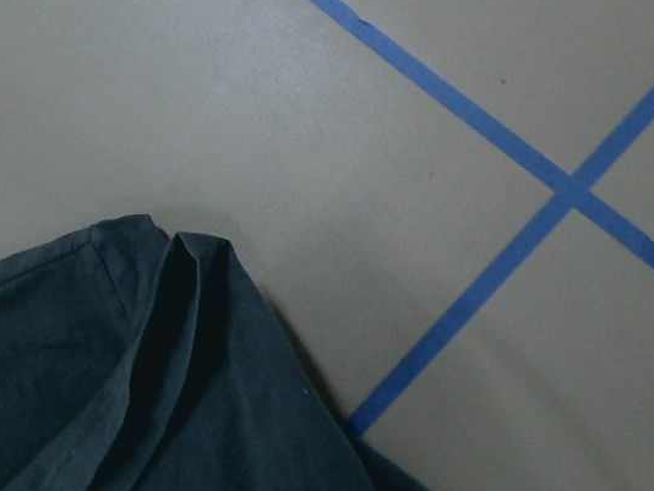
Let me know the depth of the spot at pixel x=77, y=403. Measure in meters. About 0.265 m
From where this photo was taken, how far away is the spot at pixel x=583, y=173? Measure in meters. About 0.255 m
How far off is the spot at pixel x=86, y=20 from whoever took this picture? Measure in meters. About 0.312 m
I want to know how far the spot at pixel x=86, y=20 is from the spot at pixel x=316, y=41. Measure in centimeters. About 13.5 cm
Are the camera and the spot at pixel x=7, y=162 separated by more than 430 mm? No
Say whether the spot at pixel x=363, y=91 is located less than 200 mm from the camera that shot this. No
